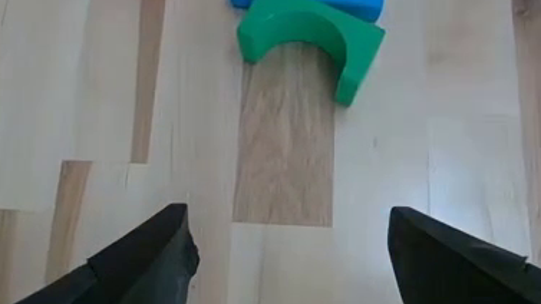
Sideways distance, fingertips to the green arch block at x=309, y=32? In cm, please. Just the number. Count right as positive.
1.6
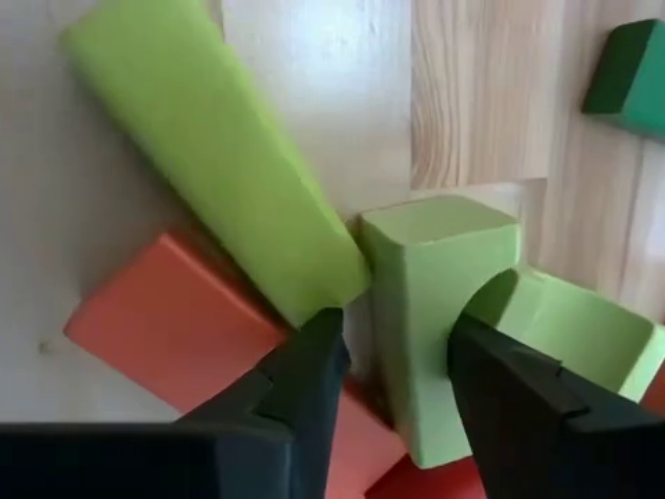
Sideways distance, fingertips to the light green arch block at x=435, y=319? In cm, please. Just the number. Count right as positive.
0.7
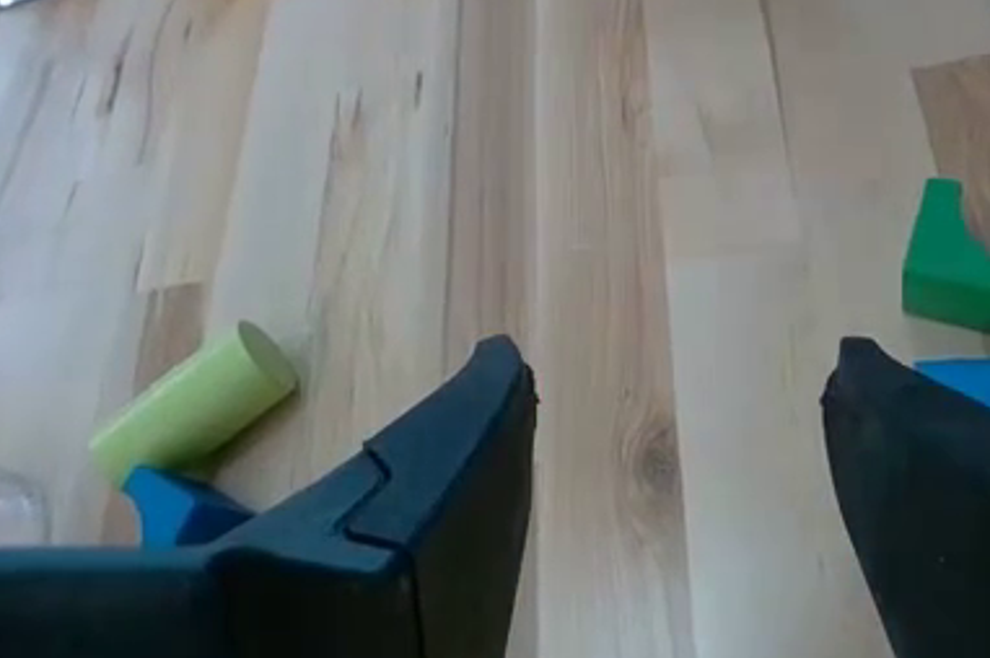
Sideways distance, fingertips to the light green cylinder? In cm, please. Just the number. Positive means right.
-13.9
